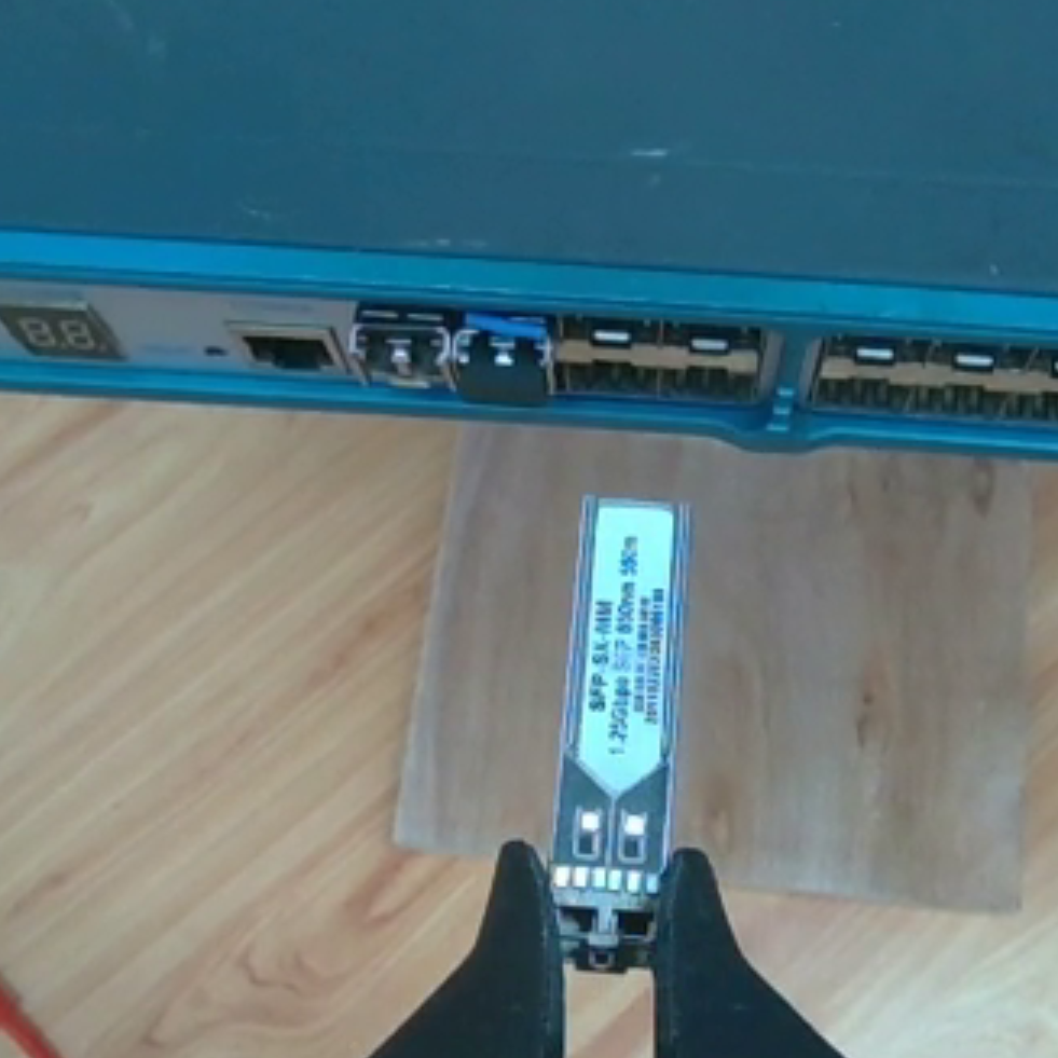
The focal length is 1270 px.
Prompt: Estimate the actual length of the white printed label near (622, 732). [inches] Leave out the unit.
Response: 1.4

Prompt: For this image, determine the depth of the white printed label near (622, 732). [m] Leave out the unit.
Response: 0.142

